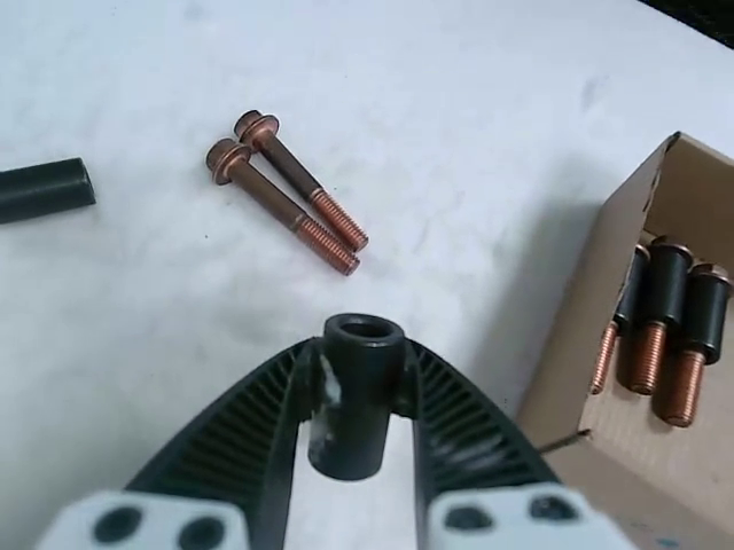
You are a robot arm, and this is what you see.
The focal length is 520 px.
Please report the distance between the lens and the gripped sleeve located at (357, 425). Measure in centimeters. 12.2 centimeters.
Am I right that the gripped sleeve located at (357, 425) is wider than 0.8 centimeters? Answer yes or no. Yes.
